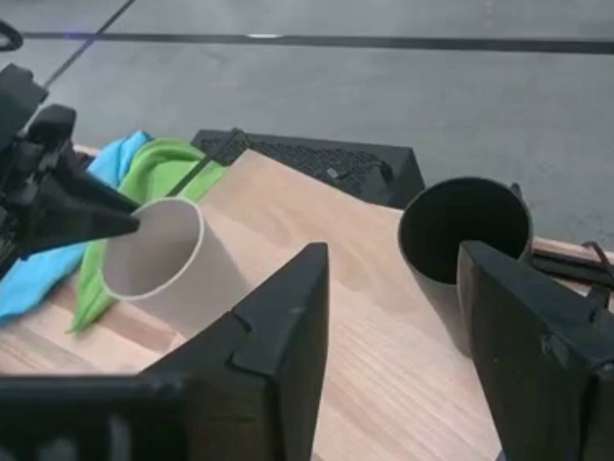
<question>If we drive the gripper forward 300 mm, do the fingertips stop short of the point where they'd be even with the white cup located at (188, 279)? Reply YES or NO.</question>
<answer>NO.</answer>
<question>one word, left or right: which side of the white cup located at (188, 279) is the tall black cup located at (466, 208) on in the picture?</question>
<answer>Right.</answer>
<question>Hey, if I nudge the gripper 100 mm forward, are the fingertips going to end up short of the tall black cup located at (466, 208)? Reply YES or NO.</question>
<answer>YES.</answer>
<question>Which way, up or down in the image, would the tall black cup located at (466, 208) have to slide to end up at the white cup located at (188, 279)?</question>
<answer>Down.</answer>
